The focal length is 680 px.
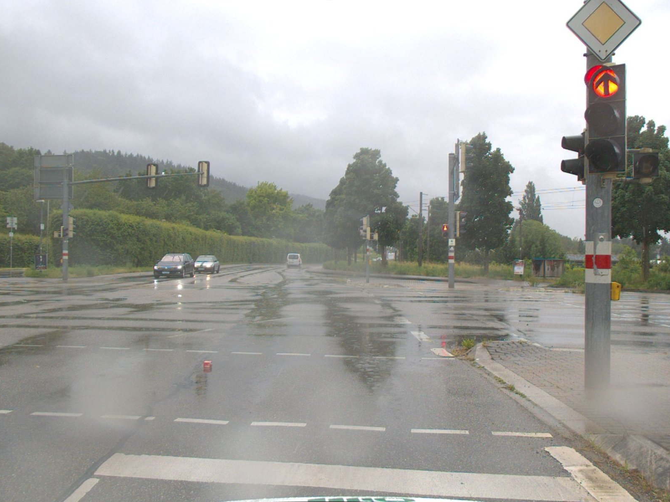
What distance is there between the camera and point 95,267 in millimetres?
45588

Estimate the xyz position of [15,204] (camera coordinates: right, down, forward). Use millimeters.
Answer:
(-37153, -5173, 78041)

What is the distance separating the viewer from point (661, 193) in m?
7.51

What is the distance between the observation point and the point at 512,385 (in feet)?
25.7

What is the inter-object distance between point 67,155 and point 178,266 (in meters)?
8.96

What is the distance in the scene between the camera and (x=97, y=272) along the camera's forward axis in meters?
42.1

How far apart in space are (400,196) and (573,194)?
47483mm

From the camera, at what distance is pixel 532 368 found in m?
8.78

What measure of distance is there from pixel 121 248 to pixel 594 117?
46199 millimetres

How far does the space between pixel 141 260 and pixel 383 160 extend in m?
20.7

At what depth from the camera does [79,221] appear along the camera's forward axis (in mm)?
47574

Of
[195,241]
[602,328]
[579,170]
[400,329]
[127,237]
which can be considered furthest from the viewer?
[195,241]

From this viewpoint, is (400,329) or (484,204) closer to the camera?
(400,329)

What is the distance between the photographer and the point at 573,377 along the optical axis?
8053mm

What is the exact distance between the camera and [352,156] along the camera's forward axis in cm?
5508

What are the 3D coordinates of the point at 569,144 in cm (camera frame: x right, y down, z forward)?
(275, -119, 798)

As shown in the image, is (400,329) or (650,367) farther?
(400,329)

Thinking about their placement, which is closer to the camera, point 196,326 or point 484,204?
point 196,326

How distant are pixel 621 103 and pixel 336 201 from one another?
57020 millimetres

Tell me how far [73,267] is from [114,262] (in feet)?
21.0

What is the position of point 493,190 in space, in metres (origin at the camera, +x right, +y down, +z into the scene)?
(10.68, -3.87, 45.64)

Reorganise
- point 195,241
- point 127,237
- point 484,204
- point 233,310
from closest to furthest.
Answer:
1. point 233,310
2. point 484,204
3. point 127,237
4. point 195,241

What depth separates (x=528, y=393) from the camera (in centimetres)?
731
